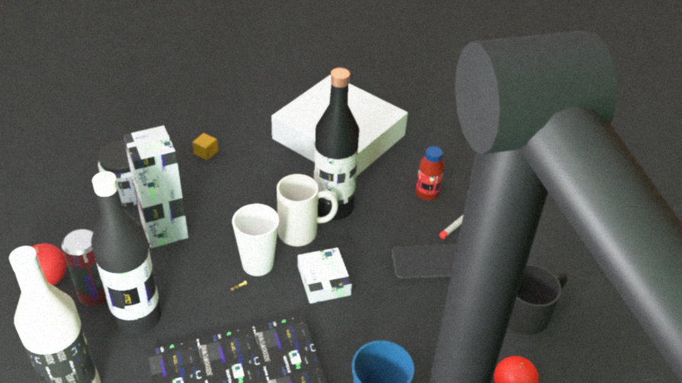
How far does the cup at [256, 246] lie from the point of view of this shot? Measure in cm. A rough figure will do. Don't use digits. One hundred twenty centimetres
Depth reading at the mug at [536, 292]? Measure in cm. A rough figure will do. Don't use digits. One hundred twenty-five centimetres
How much more remote from the camera is the spot at [424, 9] than the box at [324, 275]? Measure in cm. A rough figure will do. Don't use digits. Seventy centimetres
Estimate the camera's range to the spot at [438, 323]. Measure in cm. A rough figure will do. Don't use digits. One hundred twenty-one centimetres
If I'm looking through this camera, how far away is the can at [84, 267]? Measure in cm. A rough figure will do. Don't use digits. One hundred fourteen centimetres
